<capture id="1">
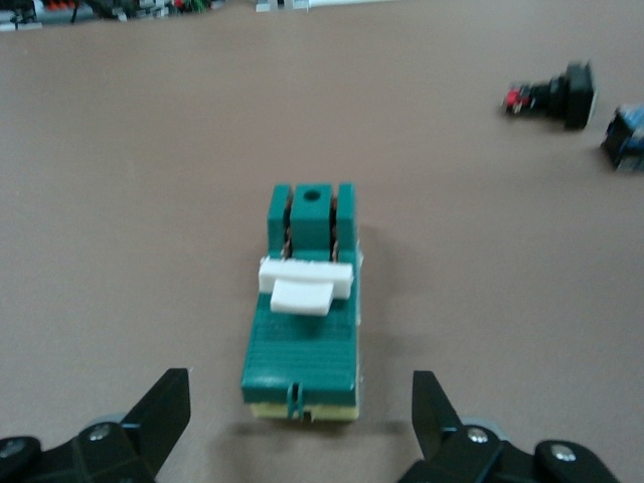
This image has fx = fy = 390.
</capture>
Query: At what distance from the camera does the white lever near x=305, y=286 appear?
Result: ~15.6 centimetres
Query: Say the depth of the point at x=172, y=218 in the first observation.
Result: ~26.2 centimetres
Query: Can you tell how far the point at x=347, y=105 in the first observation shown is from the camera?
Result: ~36.1 centimetres
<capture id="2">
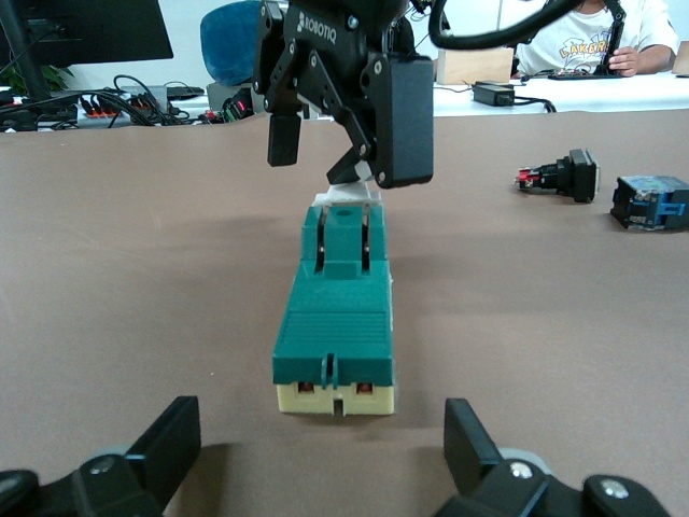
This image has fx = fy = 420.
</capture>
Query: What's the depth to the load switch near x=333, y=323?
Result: ~16.1 centimetres
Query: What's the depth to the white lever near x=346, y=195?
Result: ~23.7 centimetres
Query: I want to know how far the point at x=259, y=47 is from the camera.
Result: ~26.3 centimetres
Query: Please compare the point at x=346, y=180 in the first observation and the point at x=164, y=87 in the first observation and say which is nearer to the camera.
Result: The point at x=346, y=180 in the first observation
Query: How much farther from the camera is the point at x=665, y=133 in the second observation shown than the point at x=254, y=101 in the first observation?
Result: 17.7 centimetres
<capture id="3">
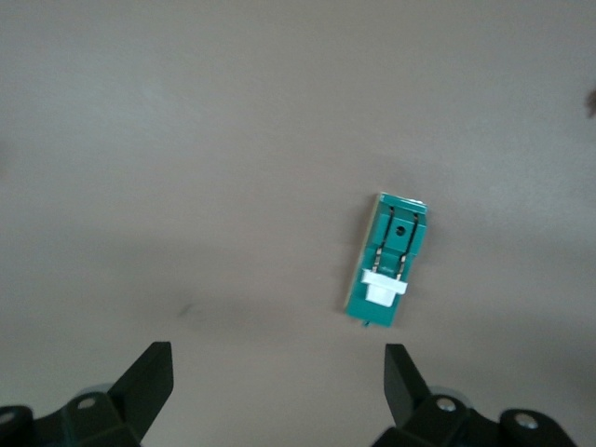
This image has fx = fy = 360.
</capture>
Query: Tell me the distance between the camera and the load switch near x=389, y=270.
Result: ~32.3 centimetres
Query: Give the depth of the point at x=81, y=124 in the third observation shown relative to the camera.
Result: ~37.7 centimetres
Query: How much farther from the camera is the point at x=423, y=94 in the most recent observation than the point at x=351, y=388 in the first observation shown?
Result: 20.9 centimetres
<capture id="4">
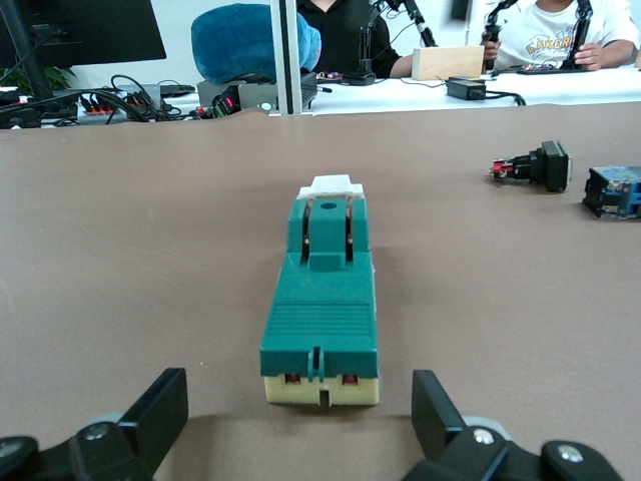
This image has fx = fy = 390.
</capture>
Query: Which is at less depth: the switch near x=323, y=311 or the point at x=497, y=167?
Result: The switch near x=323, y=311
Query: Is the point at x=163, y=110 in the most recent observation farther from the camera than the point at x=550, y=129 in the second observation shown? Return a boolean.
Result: True
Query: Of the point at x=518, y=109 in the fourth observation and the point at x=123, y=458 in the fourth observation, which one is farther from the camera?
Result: The point at x=518, y=109 in the fourth observation
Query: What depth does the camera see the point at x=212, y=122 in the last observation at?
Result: ~69.5 centimetres
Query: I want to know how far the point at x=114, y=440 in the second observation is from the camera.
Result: ~15.3 centimetres
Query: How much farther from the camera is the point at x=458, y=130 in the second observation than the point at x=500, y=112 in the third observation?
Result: 26.5 centimetres
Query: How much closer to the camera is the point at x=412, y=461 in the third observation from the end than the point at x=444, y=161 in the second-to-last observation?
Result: 20.9 centimetres
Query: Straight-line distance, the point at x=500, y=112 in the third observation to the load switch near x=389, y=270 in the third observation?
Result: ~18.8 centimetres
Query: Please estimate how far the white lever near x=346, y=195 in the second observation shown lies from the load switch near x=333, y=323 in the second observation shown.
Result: ~9.8 centimetres
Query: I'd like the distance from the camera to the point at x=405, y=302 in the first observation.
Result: ~20.1 centimetres
